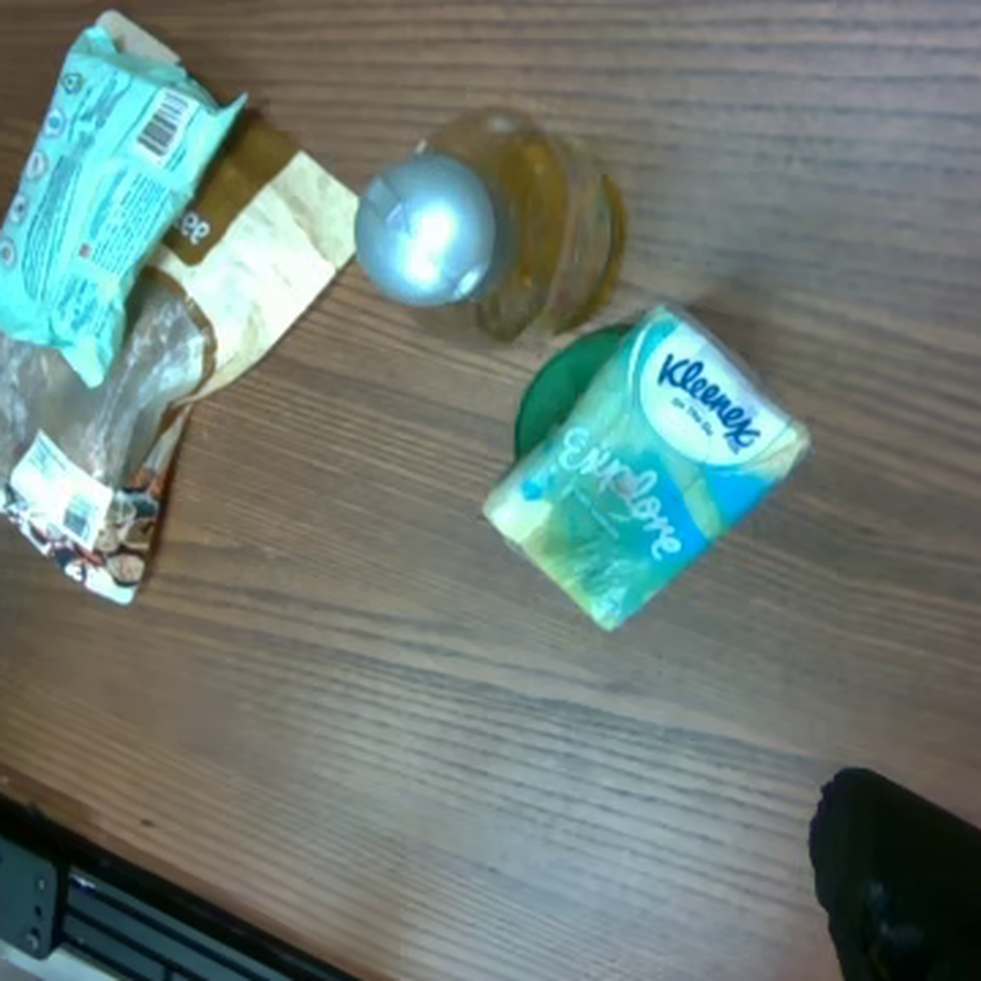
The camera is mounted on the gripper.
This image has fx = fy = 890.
The side of the image the snack packet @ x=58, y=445 must move toward to reach the teal carton @ x=677, y=445 is the right.
the snack packet is the destination; in depth from the camera, the teal carton @ x=677, y=445 goes farther
